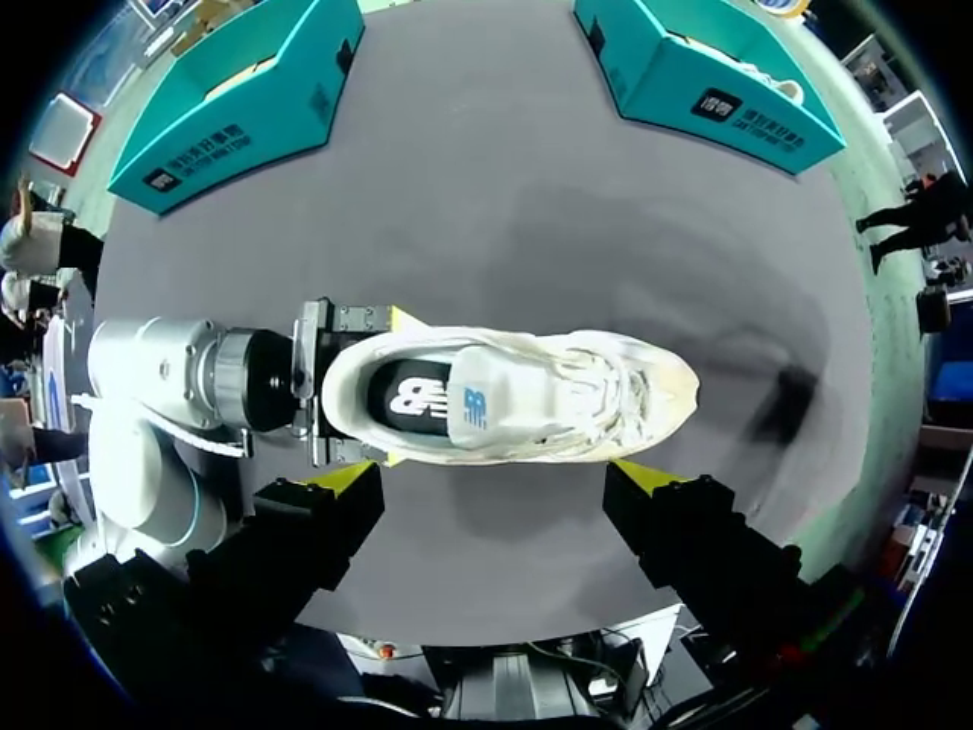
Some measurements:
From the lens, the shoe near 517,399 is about 20.1 cm away.
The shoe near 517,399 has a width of 8.1 cm.
